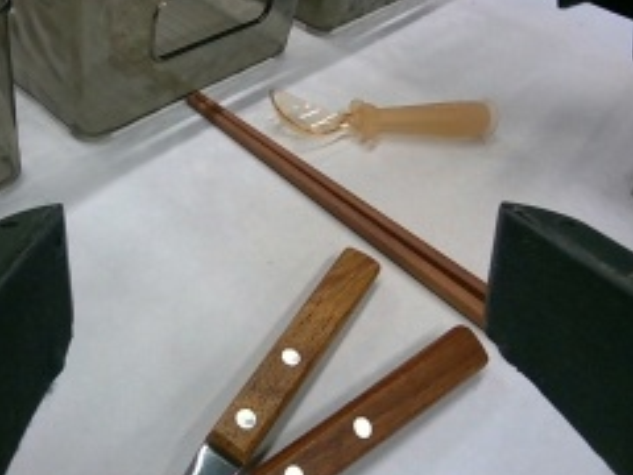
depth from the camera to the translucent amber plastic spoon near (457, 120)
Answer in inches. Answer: 11.8 inches, roughly.
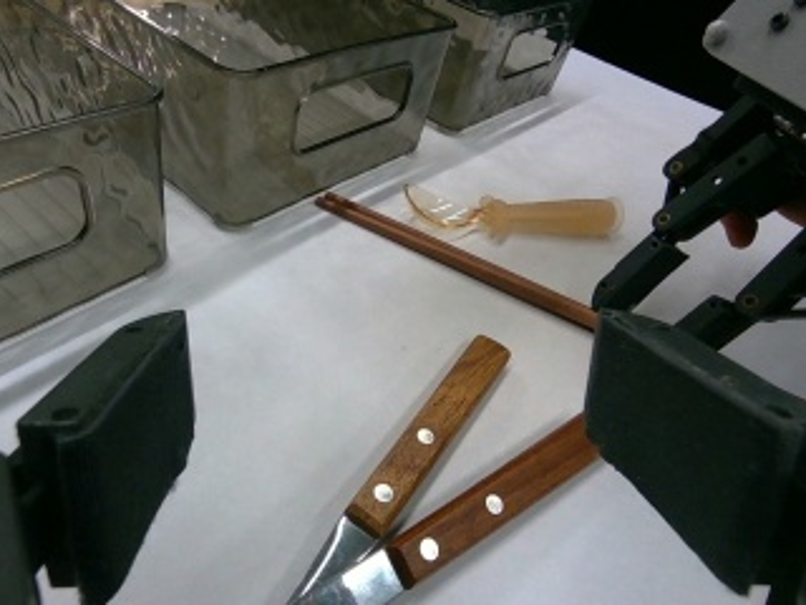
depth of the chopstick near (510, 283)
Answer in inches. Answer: 10.1 inches, roughly.
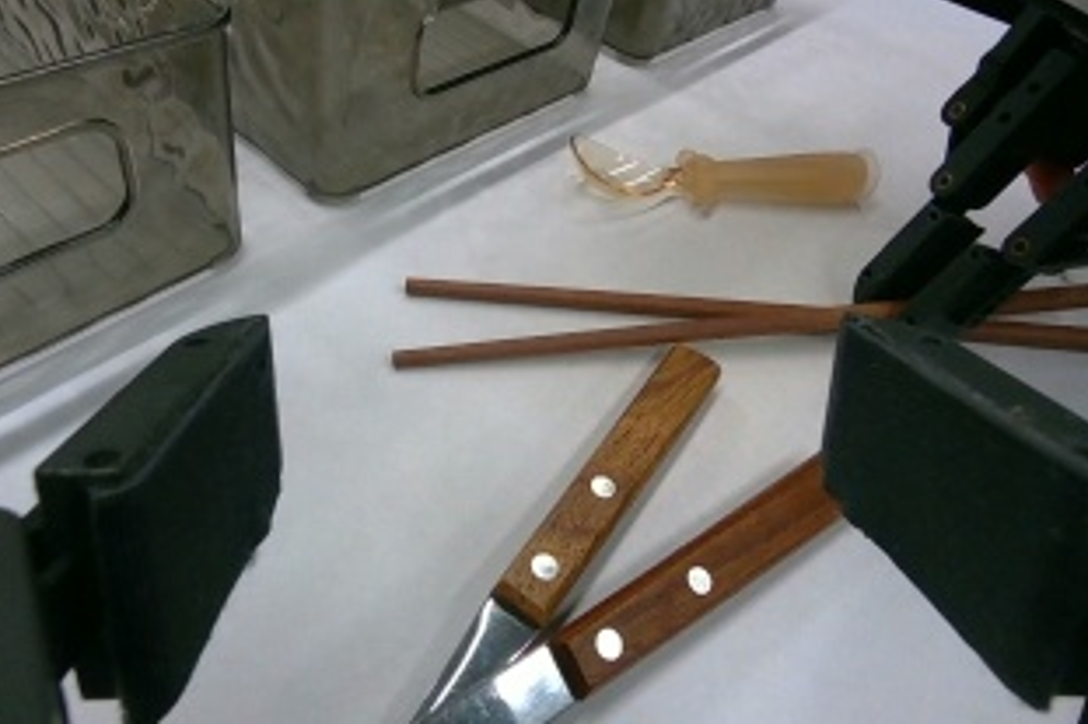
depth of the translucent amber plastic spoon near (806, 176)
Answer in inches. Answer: 11.5 inches, roughly.
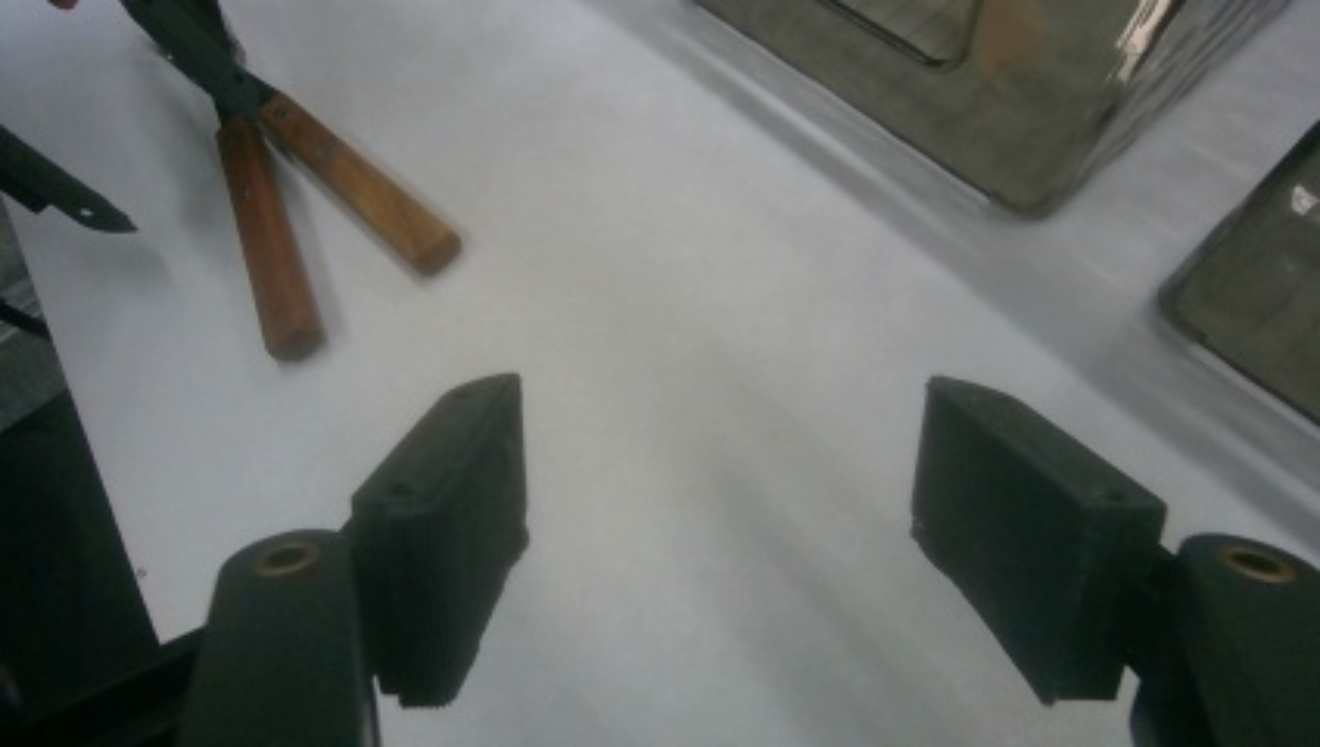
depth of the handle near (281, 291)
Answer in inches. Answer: 7.8 inches, roughly.
